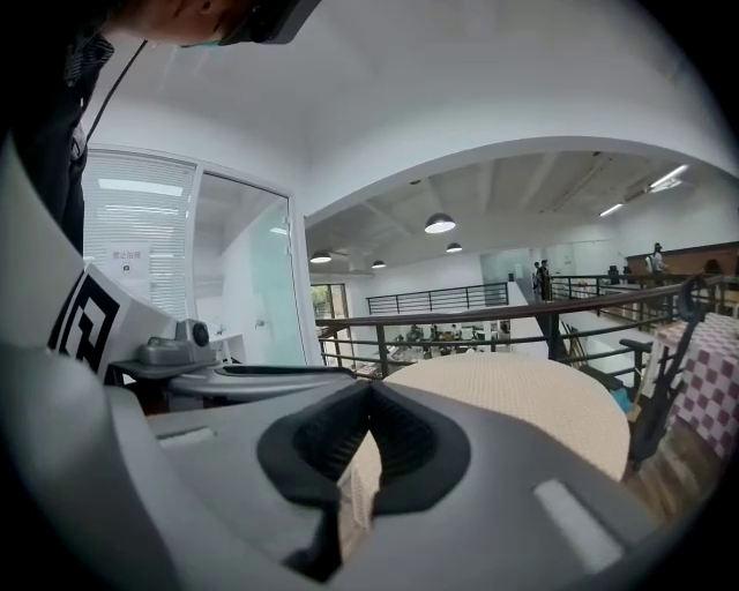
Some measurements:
Give the pixel coordinates of a dark railing.

(497,312)

